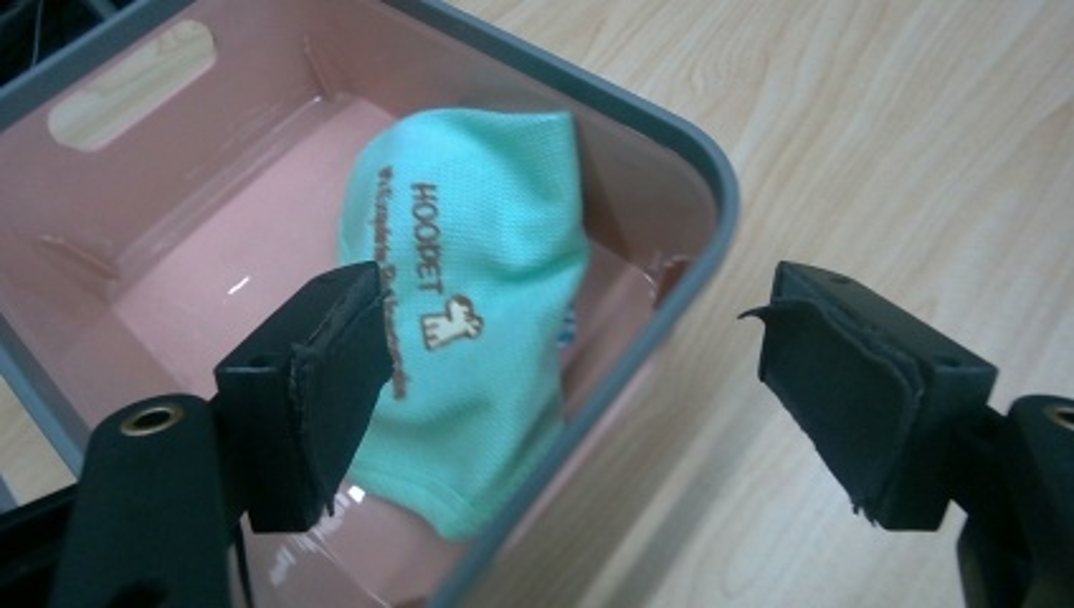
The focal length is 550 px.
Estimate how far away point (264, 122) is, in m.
0.308
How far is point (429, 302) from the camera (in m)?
0.215
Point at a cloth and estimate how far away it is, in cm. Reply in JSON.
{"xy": [464, 191], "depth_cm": 21.9}
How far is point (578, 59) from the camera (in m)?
0.321
